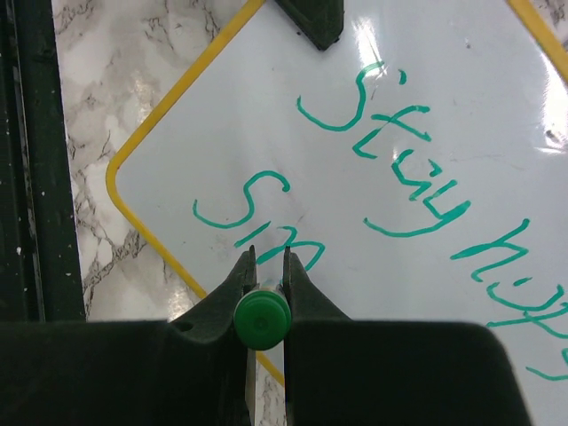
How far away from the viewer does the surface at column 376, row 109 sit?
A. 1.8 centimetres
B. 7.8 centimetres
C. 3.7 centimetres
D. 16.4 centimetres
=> D.
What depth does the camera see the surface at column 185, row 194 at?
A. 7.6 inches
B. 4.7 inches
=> A.
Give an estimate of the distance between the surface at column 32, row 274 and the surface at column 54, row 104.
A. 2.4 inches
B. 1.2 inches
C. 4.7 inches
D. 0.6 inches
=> C.
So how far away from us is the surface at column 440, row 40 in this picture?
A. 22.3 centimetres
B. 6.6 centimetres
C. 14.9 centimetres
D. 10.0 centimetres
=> C.
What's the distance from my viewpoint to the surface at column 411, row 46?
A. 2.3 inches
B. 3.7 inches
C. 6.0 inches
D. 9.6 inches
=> C.
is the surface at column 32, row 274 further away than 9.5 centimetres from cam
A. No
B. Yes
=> B.
